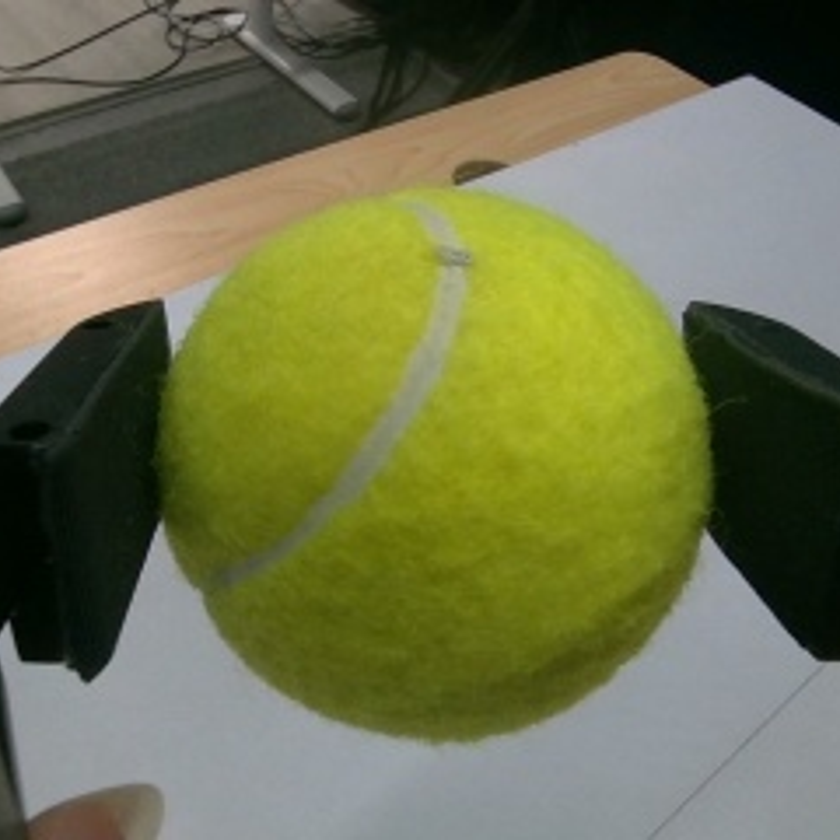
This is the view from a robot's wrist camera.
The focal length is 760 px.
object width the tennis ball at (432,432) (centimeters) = 5.7
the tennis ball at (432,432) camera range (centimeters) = 6.2
